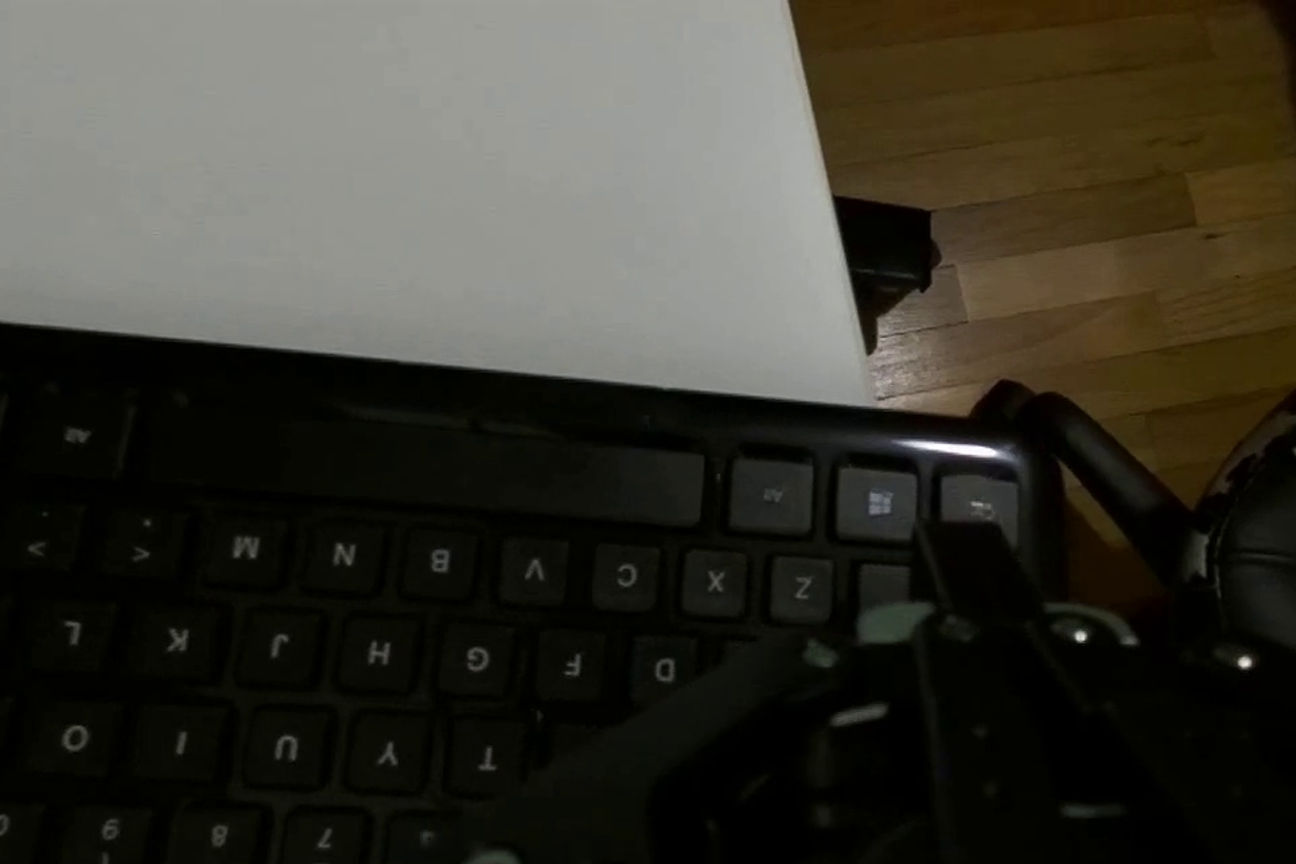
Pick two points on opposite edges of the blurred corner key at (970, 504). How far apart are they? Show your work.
Actual size ≈ 1.9 cm
Edges: (940, 497), (1017, 515)
Apparent size = √((1017 - 940)² + (515 - 497)²) = 79 px
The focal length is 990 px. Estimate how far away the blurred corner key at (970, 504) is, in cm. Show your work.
Depth = focal length × actual size / apparent size = 990 × 1.9 / 79 = 23.8 cm
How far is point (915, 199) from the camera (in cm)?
105.6
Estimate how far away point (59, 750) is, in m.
0.187
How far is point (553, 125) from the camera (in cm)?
24.1
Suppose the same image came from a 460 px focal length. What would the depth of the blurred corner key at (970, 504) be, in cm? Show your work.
Depth = focal length × actual size / apparent size = 460 × 1.9 / 79 = 11.1 cm
